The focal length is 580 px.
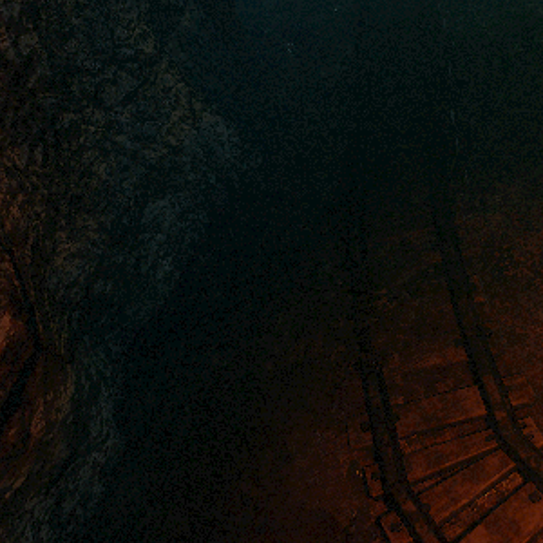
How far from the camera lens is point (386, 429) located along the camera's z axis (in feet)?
12.2

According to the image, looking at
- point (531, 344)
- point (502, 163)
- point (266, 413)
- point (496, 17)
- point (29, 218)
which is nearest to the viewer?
point (531, 344)

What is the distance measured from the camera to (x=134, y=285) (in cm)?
518

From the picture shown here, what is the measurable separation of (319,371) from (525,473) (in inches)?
58.2

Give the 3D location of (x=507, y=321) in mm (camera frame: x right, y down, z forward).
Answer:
(1604, 313, 3939)

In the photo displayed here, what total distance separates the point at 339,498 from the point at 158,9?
16.6ft

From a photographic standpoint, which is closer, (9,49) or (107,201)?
(9,49)

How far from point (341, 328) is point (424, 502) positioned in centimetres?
130

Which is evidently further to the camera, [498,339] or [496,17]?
[496,17]

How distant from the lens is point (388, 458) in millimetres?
3620

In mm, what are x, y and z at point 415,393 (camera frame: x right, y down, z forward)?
(951, 771, 3908)

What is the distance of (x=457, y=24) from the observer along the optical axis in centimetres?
609

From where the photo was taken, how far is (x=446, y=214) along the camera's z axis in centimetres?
445

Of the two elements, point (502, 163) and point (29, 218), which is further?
point (502, 163)

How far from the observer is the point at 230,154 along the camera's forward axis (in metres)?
5.82

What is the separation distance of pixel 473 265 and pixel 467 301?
0.44 m

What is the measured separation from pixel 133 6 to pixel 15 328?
3206mm

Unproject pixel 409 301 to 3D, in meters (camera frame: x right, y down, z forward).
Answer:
(1.02, 0.19, 4.25)

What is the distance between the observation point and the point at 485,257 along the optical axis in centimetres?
427

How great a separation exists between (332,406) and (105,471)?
179cm

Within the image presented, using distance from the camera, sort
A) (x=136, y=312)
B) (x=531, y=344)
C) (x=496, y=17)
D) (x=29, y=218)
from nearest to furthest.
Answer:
(x=531, y=344), (x=29, y=218), (x=136, y=312), (x=496, y=17)

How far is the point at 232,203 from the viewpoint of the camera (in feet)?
19.3

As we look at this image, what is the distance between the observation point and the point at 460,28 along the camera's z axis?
603 cm
